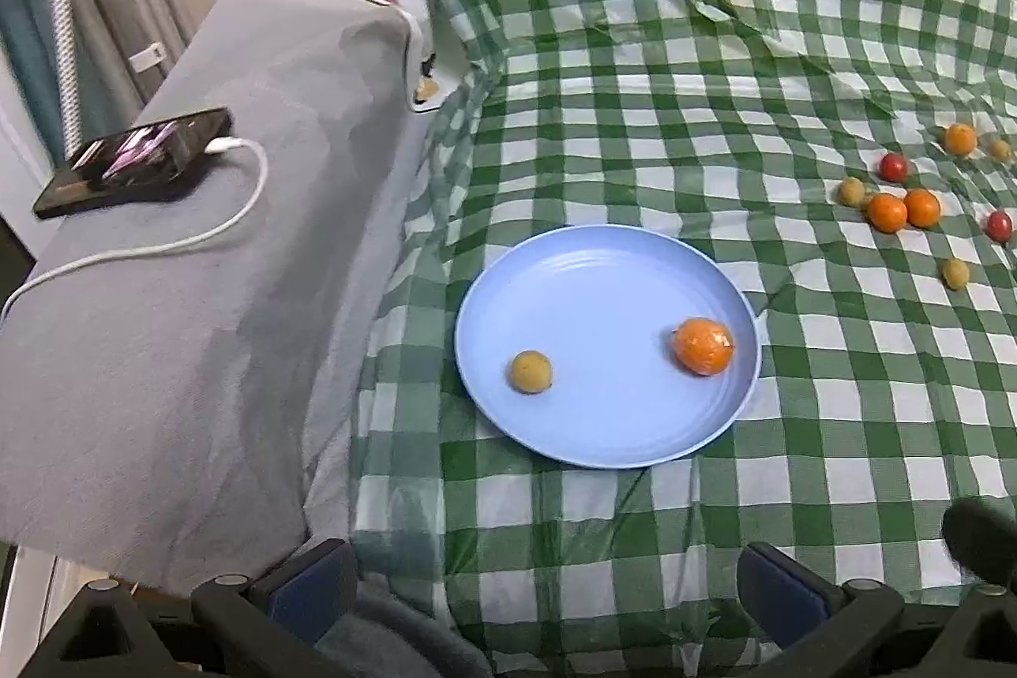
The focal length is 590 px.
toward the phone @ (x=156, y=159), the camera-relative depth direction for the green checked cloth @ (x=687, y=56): closer
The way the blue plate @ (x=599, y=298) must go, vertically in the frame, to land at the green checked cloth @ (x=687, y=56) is up.
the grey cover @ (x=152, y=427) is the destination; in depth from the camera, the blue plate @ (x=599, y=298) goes closer
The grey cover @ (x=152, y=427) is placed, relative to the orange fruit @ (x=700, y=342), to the left in this shot.
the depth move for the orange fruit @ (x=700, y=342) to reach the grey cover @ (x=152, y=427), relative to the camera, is closer
